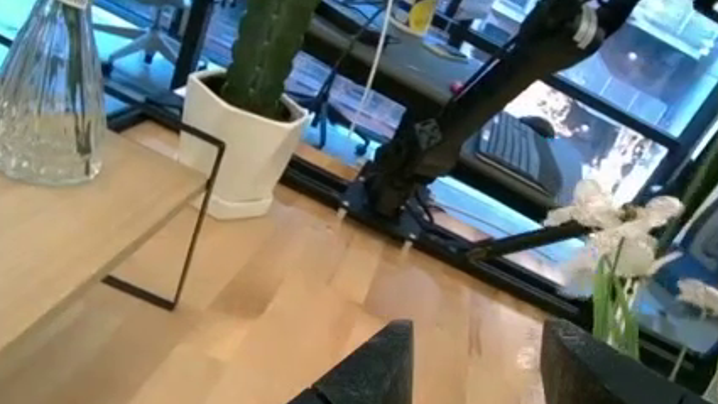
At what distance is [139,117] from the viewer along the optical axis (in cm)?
77.9

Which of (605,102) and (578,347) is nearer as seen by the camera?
(578,347)

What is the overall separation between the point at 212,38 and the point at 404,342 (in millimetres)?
2321

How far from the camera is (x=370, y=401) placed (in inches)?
2.72

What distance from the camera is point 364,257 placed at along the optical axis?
0.74 metres

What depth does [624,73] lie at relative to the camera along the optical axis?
321.2cm

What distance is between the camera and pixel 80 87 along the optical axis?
0.36 meters

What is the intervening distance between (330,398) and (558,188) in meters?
1.13

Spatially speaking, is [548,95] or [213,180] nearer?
[213,180]

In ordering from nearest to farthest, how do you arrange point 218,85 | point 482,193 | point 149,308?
1. point 149,308
2. point 218,85
3. point 482,193

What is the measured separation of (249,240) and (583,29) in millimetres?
440

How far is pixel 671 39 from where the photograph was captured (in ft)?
10.11

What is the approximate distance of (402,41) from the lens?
51.62 inches

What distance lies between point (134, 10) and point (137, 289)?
2635mm

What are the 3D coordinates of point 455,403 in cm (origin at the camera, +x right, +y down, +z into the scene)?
(10.4, 21.7, 56.9)

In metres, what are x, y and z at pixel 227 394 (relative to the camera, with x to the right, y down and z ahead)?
(-0.111, 0.164, 0.466)

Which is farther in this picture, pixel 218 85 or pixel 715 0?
pixel 218 85

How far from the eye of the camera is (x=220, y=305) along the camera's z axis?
55.6 cm

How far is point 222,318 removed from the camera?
1.774ft

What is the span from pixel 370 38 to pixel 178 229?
0.64 meters

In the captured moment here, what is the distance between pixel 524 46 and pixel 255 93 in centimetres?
30.4

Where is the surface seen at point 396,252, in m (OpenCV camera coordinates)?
(0.055, 0.074, 0.787)

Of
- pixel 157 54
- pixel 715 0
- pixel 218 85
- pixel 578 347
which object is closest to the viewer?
pixel 578 347
